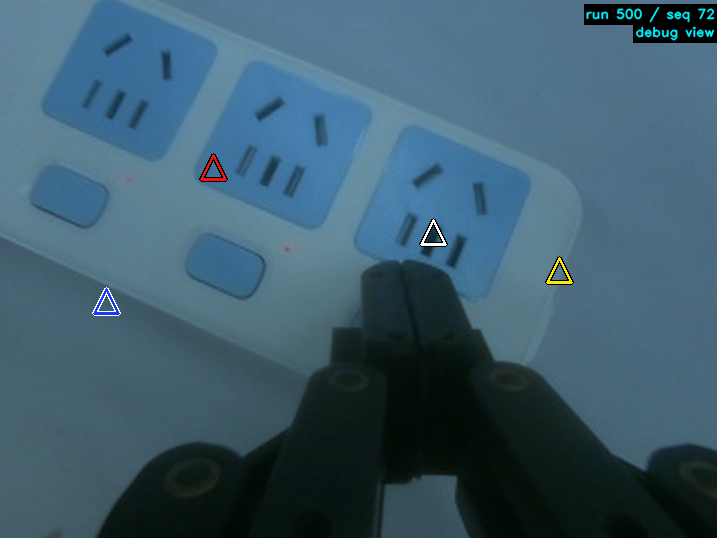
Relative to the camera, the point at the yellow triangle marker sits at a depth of 0.12 meters.
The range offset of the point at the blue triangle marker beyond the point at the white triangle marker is 0.03 meters.
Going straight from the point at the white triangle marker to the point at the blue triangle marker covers 0.10 meters.
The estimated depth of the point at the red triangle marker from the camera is 0.12 meters.
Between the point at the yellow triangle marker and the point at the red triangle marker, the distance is 0.09 meters.
